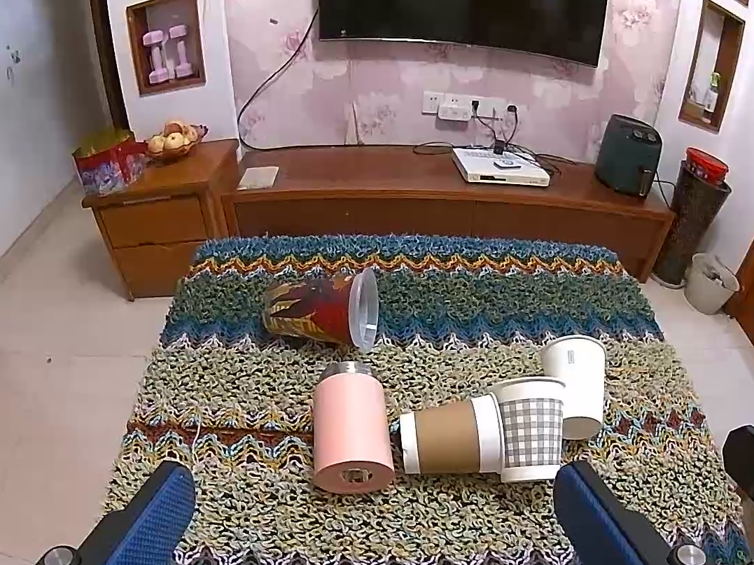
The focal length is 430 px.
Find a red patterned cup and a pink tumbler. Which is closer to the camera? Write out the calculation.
Red patterned cup: at (323, 312), depth ~ 43.2 cm
Pink tumbler: at (353, 436), depth ~ 33.0 cm
Depths: 33.0 < 43.2
Closer: pink tumbler
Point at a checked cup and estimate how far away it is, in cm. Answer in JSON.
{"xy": [533, 428], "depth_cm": 33.1}
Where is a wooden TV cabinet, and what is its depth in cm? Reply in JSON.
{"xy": [439, 204], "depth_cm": 137.0}
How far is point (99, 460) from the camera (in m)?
1.05
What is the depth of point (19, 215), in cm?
176.5
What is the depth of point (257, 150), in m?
1.61
